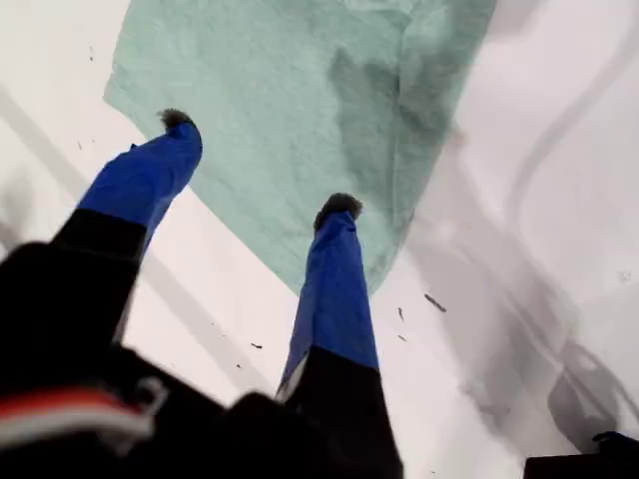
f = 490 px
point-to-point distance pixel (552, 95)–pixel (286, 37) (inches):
6.0
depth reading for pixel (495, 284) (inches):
11.0
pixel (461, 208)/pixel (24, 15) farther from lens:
pixel (24, 15)
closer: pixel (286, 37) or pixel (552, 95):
pixel (552, 95)
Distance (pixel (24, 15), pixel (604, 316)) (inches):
19.4
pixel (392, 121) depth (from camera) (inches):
11.0
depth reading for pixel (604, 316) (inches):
10.1
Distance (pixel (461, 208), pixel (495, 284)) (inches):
1.9
